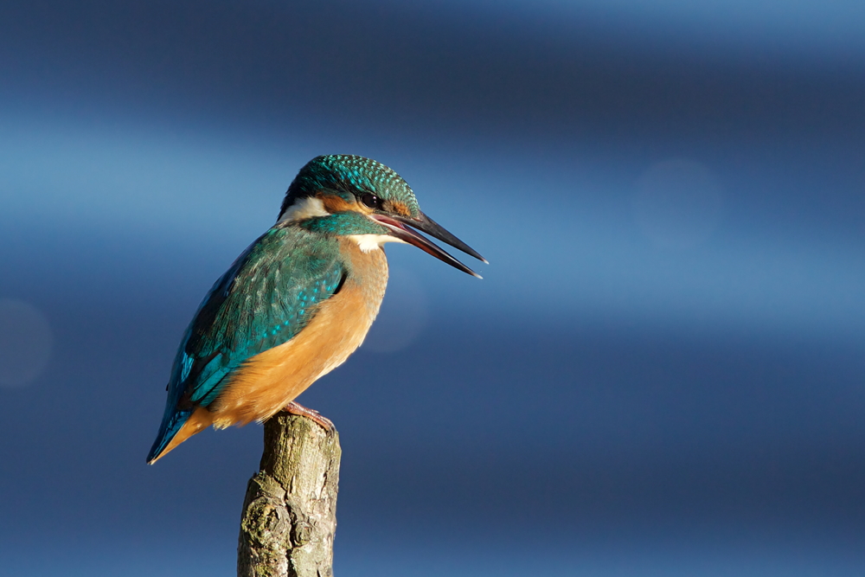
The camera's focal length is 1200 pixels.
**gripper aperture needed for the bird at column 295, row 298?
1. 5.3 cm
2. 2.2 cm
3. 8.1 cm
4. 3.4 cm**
1. 5.3 cm

